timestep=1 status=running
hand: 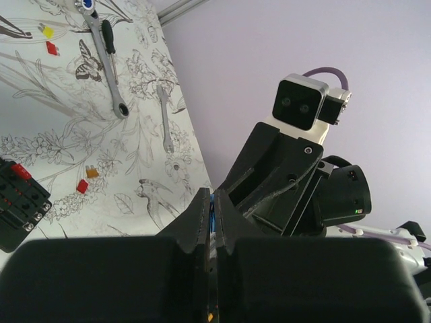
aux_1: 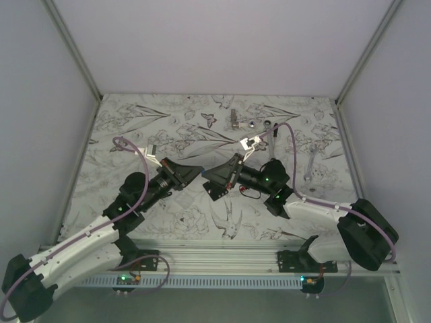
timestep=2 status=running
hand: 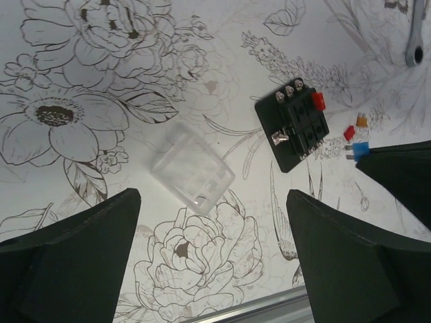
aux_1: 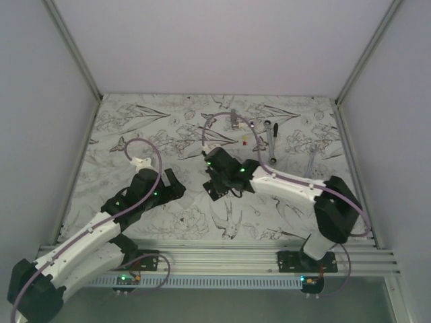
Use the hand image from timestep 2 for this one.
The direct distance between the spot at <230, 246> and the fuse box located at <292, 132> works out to 0.13 m.
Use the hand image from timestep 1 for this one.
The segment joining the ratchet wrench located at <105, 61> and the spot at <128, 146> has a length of 0.17 m.
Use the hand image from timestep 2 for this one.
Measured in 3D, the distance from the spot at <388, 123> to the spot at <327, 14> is 0.19 m.
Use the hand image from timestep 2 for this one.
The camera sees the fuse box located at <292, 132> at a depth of 0.28 m.
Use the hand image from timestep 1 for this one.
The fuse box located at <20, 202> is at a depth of 0.28 m.
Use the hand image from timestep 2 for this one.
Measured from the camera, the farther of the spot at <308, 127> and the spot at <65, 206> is the spot at <308, 127>.
